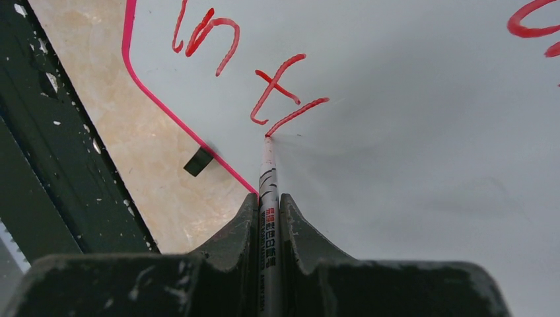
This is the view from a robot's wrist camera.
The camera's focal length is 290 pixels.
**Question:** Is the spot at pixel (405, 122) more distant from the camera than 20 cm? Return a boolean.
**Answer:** False

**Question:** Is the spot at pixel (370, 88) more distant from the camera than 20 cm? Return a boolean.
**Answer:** False

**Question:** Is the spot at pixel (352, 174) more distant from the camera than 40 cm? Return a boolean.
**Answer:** False

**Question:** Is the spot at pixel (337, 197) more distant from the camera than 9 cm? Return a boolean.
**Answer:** True

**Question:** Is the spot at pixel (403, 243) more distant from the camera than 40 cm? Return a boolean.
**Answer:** False

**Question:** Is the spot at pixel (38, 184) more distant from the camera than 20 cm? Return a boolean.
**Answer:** True

